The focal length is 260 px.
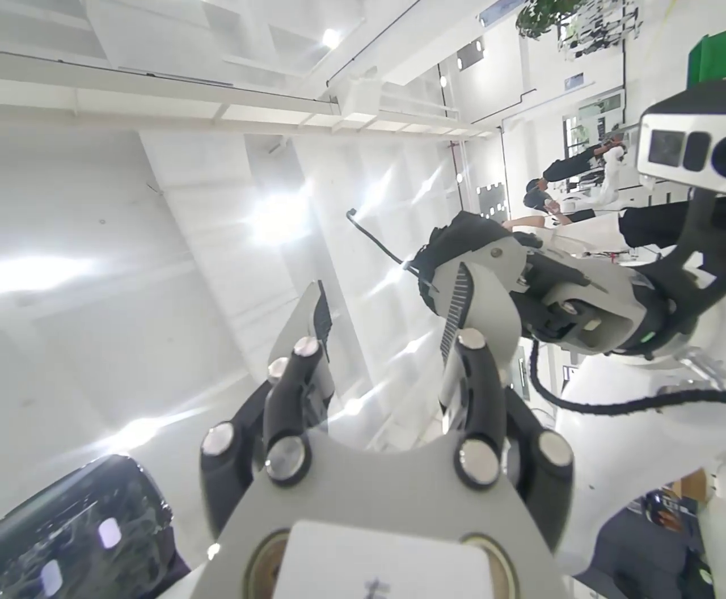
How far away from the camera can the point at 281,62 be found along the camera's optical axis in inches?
172.45

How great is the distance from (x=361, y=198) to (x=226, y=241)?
2.813 m

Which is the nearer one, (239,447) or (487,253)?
(239,447)

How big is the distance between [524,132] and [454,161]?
6.137 ft

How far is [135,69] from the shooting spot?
2.970 meters

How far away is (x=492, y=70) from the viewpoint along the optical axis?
20.243 feet

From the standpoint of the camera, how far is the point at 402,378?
245.11 inches

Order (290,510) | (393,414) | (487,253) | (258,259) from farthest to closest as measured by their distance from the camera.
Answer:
(393,414) > (258,259) > (487,253) > (290,510)

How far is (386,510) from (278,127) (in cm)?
558.7

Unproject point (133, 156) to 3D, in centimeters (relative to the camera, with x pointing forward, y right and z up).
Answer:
(357.5, -356.2, 174.9)

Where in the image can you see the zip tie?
(370, 235)

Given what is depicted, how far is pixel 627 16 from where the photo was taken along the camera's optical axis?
13.202 feet

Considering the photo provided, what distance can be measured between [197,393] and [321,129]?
5.243 m

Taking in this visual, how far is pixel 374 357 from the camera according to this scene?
5.666m

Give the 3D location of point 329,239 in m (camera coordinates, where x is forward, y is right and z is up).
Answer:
(5.077, -1.102, 0.819)

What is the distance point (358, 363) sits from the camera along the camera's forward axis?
214.88 inches

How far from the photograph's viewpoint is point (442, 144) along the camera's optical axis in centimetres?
736.1

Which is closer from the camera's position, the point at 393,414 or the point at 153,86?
the point at 153,86
